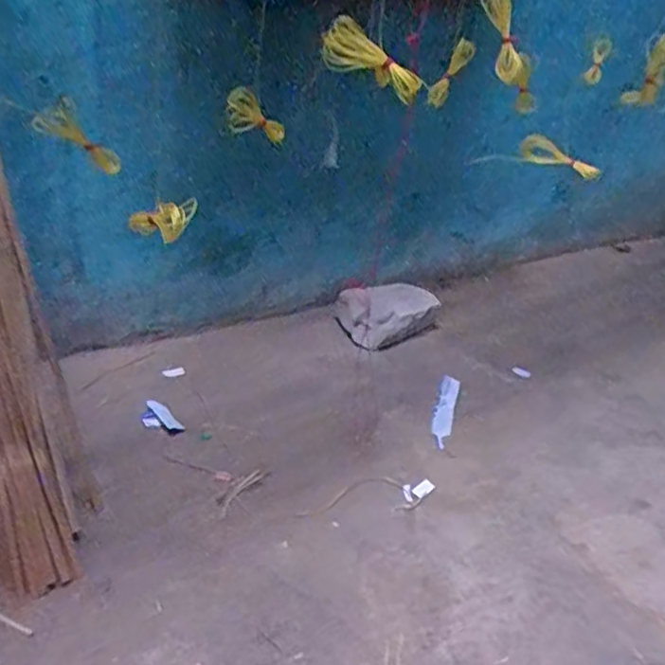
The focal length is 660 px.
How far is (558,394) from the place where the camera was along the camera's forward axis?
124.8 centimetres

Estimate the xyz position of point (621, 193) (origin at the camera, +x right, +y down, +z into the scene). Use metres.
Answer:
(0.746, -0.358, 1.709)

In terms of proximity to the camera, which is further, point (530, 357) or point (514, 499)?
point (530, 357)

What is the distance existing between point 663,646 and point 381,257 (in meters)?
0.86

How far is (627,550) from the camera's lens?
36.79 inches

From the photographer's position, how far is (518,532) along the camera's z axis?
94.1cm

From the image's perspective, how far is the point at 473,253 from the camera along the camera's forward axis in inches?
58.39

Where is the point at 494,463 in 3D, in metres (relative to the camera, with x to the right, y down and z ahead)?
(0.263, 0.212, 1.072)

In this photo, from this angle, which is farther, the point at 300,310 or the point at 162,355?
the point at 300,310

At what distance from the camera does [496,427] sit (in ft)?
3.79

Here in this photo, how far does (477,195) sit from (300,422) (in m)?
0.66

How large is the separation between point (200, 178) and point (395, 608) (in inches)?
26.49

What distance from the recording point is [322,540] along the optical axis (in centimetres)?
89.8

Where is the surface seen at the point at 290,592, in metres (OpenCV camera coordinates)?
(-0.053, 0.324, 0.827)

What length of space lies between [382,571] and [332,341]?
50.9 cm

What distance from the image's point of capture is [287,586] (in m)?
0.83

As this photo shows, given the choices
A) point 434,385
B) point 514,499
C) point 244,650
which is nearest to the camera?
point 244,650

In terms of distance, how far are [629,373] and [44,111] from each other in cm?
115.3

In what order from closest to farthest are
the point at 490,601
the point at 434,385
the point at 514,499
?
the point at 490,601
the point at 514,499
the point at 434,385

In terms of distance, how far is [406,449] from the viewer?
3.490 feet

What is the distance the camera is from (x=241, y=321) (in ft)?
4.40

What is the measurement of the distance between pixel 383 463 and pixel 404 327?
0.35 m
